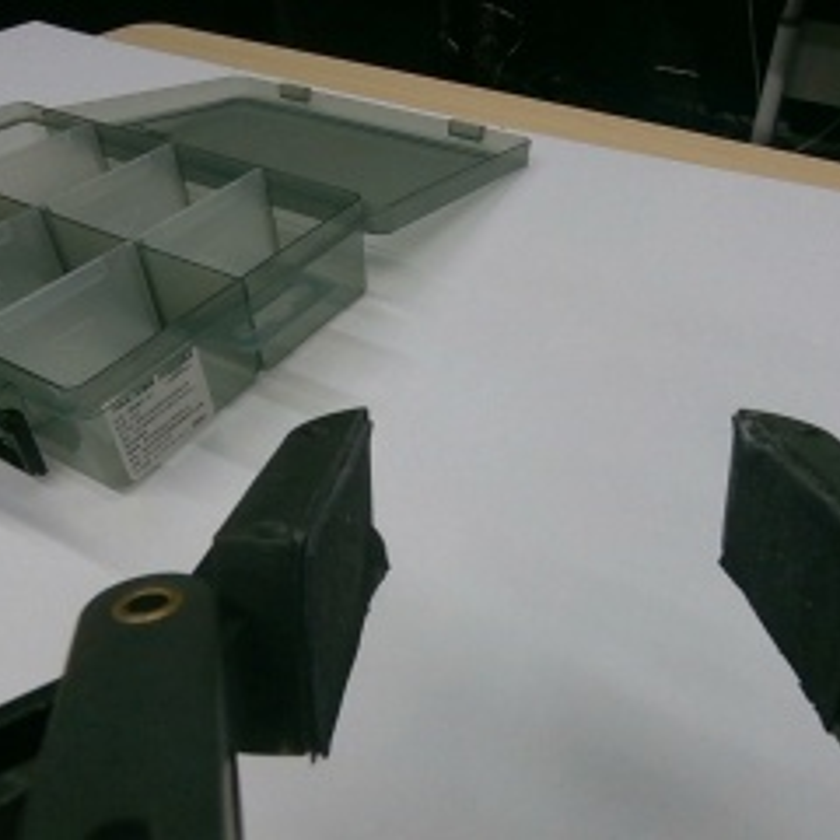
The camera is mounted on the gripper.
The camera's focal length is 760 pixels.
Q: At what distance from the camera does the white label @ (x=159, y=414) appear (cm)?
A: Roughly 22.3 cm.
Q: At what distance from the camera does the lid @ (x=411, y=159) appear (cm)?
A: Roughly 39.0 cm.
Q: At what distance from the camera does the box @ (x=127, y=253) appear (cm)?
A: Roughly 25.1 cm.
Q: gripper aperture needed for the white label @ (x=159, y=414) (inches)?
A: Roughly 1.2 in.
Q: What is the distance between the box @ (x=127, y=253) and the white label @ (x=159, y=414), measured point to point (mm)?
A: Roughly 64 mm.
